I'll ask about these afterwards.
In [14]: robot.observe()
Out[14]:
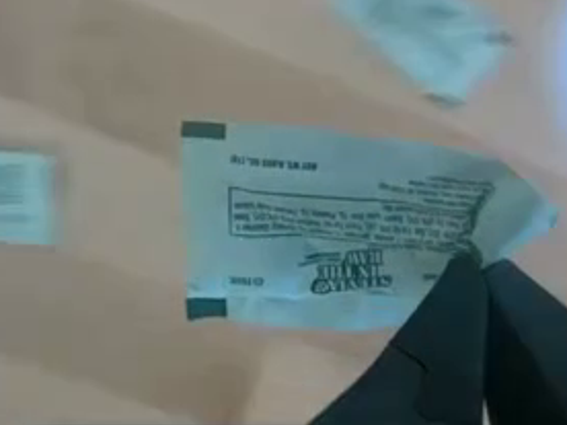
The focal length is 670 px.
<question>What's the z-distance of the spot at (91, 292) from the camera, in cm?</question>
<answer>It's roughly 26.5 centimeters from the lens.</answer>
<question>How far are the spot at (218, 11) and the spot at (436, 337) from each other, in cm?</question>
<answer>approx 19.1 centimeters</answer>
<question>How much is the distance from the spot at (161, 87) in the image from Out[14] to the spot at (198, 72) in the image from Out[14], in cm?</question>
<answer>1.4 centimeters or so.</answer>
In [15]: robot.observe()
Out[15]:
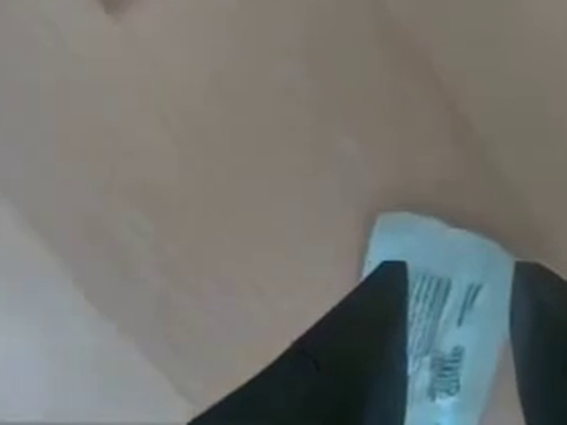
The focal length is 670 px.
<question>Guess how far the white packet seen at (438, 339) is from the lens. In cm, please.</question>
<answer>It's roughly 15.2 centimeters from the lens.</answer>
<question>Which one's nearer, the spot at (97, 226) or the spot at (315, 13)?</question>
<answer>The closer one is the spot at (315, 13).</answer>
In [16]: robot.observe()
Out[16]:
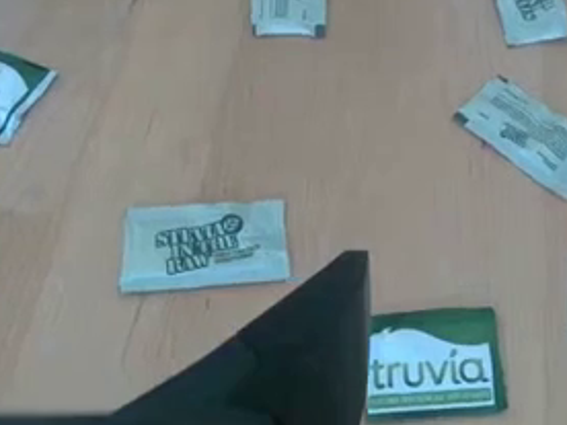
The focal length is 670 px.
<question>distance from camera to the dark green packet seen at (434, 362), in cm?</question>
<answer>24.0 centimeters or so.</answer>
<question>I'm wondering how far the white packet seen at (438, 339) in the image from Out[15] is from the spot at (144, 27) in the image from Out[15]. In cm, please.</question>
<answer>Close to 9.4 centimeters.</answer>
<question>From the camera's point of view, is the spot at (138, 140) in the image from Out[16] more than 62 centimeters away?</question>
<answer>No.</answer>
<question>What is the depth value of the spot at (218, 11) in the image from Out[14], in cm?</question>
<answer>Roughly 24.0 centimeters from the viewpoint.</answer>
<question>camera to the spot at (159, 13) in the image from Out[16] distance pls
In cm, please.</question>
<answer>Roughly 32.0 centimeters from the viewpoint.</answer>
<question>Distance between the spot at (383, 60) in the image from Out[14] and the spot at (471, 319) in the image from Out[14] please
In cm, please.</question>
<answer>Somewhere around 17.5 centimeters.</answer>
